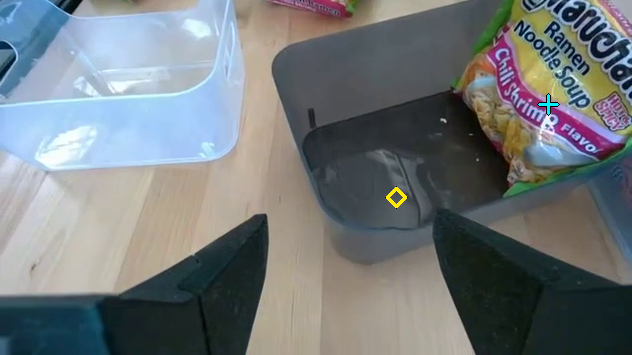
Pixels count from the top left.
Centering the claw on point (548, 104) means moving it 12.8 cm right and 3.0 cm up.
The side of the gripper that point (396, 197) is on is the right.
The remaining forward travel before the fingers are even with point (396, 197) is 12.0 cm.
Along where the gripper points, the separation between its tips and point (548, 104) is 9.7 cm.
